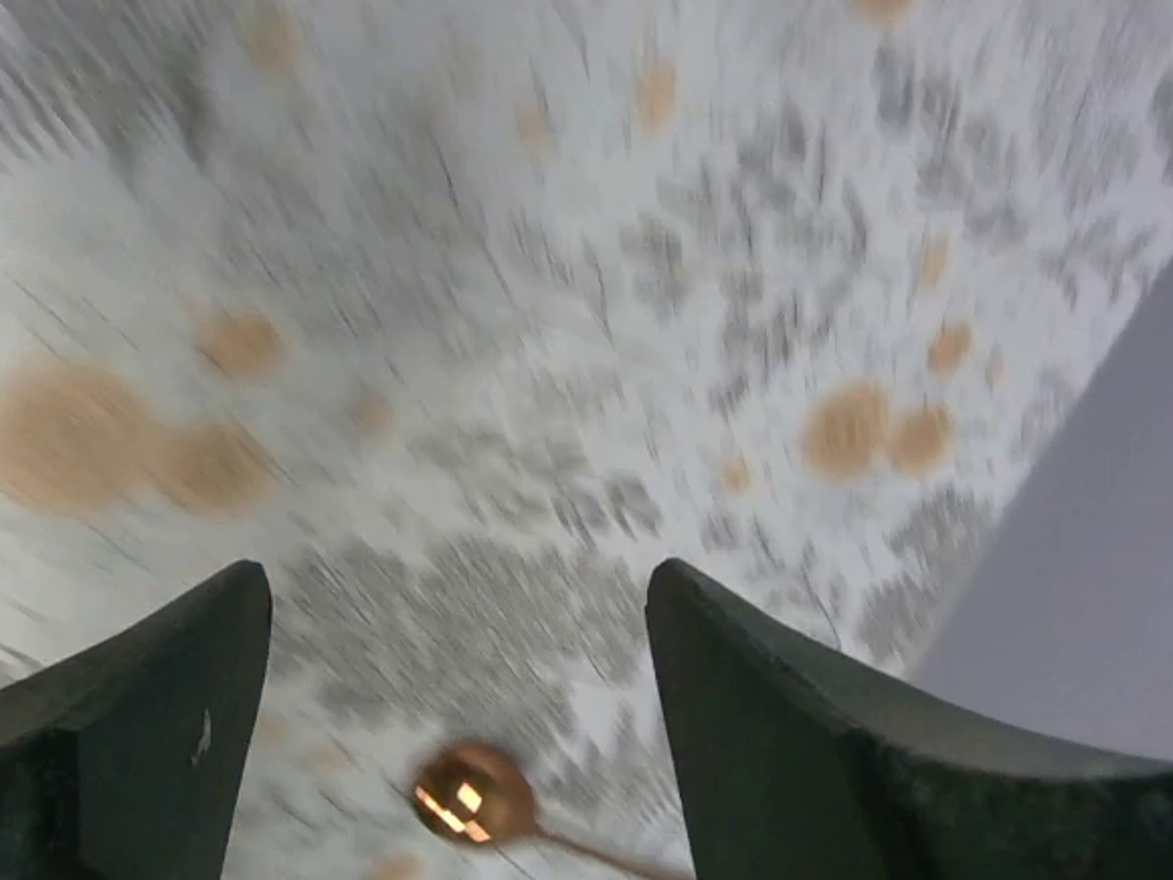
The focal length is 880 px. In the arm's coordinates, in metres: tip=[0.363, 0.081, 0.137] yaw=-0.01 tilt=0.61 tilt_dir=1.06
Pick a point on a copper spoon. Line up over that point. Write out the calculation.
Copper spoon: at (474, 802)
Going straight down, the gripper lands at: (323, 391)
Error right in the picture ≈ 0.050 m
Error up in the picture ≈ -0.169 m
Picture right, in the arm's axes = (cos(yaw), sin(yaw)) = (cos(-0.01), sin(-0.01)) = (1.000, -0.010)
Picture up, in the arm's axes = (-sin(yaw), cos(yaw)) = (0.010, 1.000)
Move = error right × picture right + error up × picture up = 0.050 × (1.000, -0.010) + (-0.169) × (0.010, 1.000) = (0.048, -0.170) m
New position = tip + move = (0.363, 0.081) + (0.048, -0.170) = (0.411, -0.089) m
Length of the move = √(0.048² + (-0.170)²) = 0.177 m
Lined up before moving (within 0.02 m)? 0.177 ≥ 0.02, so no
